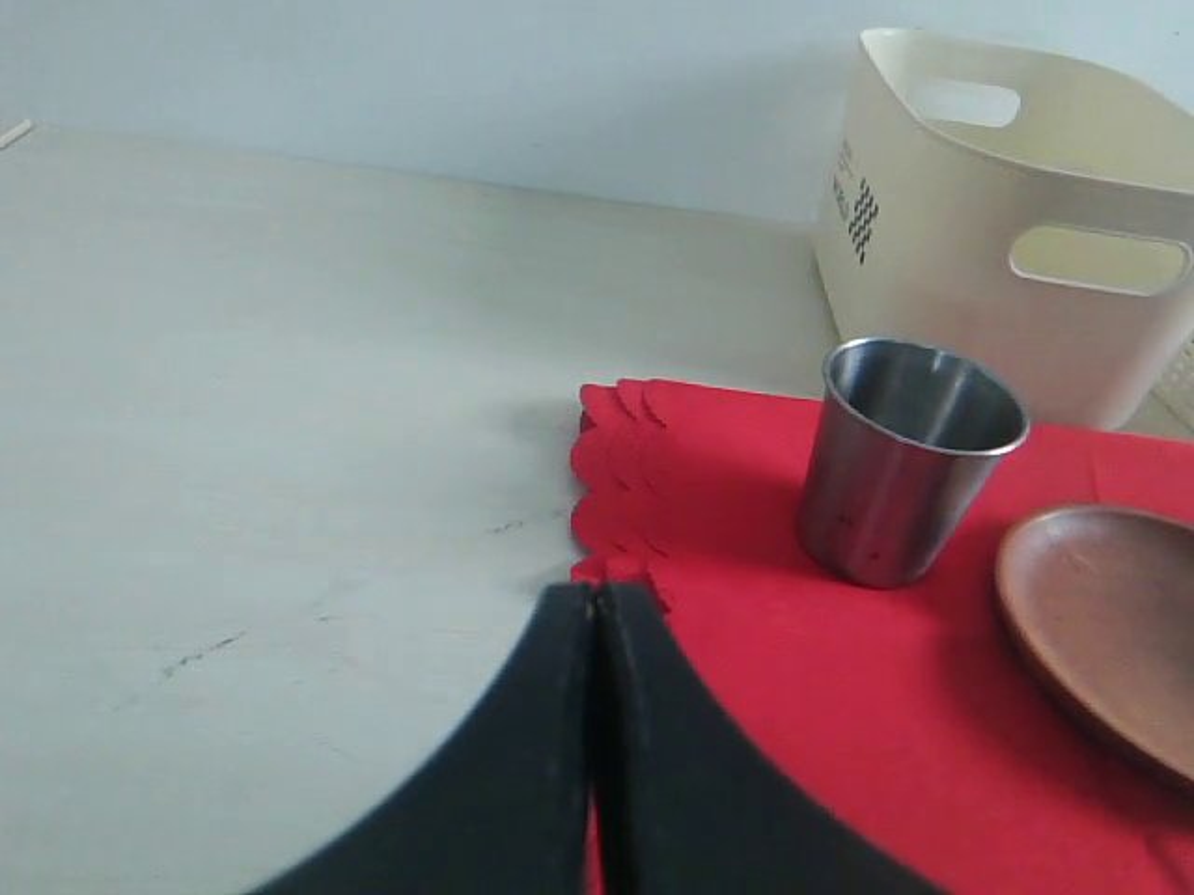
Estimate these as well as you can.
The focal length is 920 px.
Query: If the hand sits mid-frame, which side of it, right or left, has more room to spare because of the round brown wooden plate at pixel (1096,578)? Answer in JSON.
Result: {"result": "left"}
Query: Were the round brown wooden plate at pixel (1096,578) exchanged with an item placed at the very middle of the picture, in which direction, left or right, would the round brown wooden plate at pixel (1096,578) be carried? Answer in JSON.
Result: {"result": "left"}
